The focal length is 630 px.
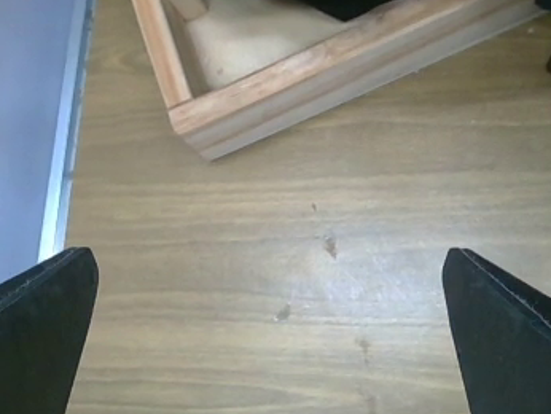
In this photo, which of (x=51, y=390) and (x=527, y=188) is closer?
(x=51, y=390)

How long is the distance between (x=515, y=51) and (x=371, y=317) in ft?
0.57

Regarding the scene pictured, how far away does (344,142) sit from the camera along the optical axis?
36.7cm

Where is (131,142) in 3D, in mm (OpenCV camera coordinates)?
(-93, -42, 404)

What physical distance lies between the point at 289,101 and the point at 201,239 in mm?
99

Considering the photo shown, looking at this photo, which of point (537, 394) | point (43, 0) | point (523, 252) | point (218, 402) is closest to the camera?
point (537, 394)

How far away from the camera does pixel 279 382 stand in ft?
1.14

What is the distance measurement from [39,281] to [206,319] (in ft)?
0.81

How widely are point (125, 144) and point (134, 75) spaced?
0.157 feet

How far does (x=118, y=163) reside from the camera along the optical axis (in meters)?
0.40

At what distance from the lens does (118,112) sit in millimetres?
411

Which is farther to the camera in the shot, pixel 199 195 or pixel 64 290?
pixel 199 195

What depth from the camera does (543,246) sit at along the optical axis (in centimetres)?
32.6

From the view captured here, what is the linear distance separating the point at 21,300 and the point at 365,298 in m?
0.25

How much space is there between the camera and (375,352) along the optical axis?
0.34m

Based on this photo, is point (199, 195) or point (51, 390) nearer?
point (51, 390)

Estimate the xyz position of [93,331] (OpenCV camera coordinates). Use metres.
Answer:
(-0.110, 0.075, 0.382)

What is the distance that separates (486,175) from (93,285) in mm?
249

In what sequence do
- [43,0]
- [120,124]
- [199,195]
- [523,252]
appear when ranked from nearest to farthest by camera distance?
[523,252] < [199,195] < [120,124] < [43,0]

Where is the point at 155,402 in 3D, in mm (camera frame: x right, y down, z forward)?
(-69, 112, 363)

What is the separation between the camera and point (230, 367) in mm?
356

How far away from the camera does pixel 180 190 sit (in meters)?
0.39

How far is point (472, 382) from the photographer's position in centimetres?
13.0
